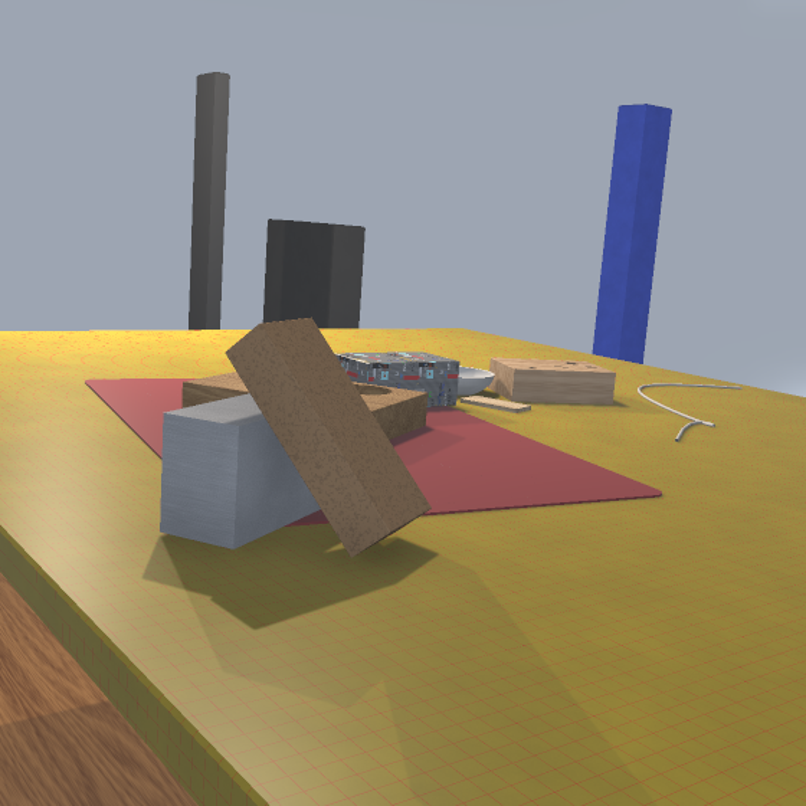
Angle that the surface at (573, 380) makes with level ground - 90°
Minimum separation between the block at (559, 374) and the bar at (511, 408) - 0.027 m
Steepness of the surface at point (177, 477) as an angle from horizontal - 90°
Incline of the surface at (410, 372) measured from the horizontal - 90°
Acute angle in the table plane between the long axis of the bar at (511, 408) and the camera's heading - 55°
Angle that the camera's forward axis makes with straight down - 80°
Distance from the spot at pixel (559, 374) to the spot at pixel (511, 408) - 0.103 m
